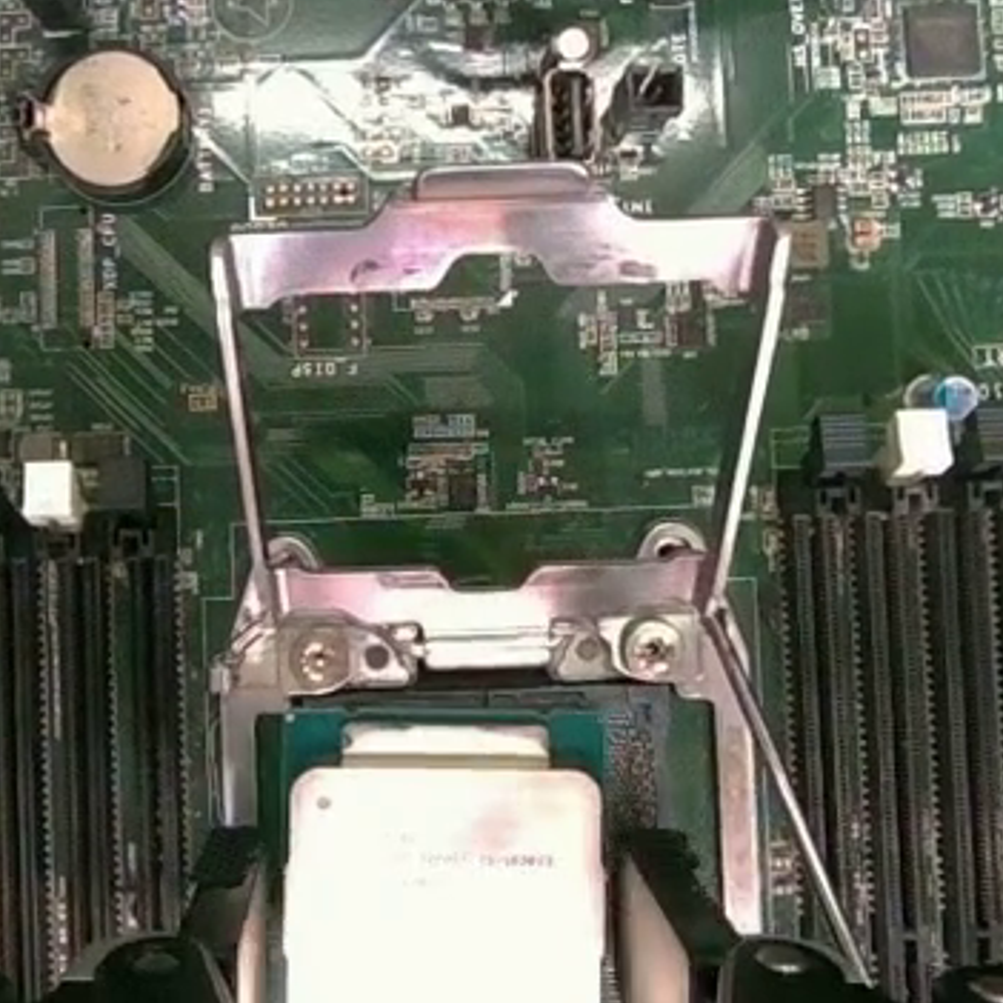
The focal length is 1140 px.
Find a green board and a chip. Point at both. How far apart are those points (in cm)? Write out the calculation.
Green board: at (981, 247), depth: about 16.4 cm
Chip: at (941, 32), depth: about 16.6 cm
Difference across the image: about 3.2 cm
Depth difference = 16.6 - 16.4 = 0.2 cm
Straight-line distance = sqrt(difference across the image^2 + depth difference^2) = sqrt(3.2^2 + 0.2^2) = 3.2 cm
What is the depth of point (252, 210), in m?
0.167
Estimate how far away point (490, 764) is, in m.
0.159
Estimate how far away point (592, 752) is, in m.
0.159
